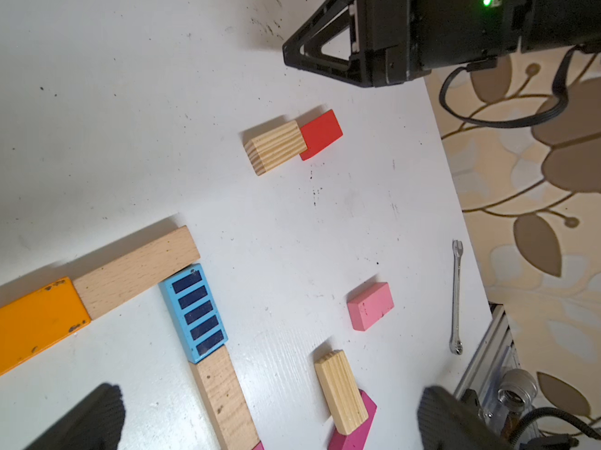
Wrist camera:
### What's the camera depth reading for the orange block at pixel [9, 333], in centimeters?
15.2 centimetres

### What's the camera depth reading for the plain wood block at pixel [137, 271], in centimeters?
19.2 centimetres

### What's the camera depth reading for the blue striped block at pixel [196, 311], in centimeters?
21.2 centimetres

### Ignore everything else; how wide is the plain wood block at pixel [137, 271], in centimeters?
2.4 centimetres

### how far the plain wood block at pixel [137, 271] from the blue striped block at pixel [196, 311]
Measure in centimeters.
4.7 centimetres

